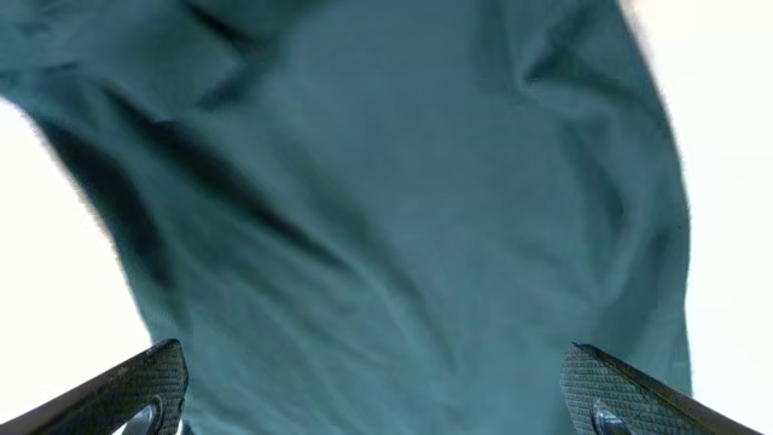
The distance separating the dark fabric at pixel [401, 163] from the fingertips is 14.6 cm.
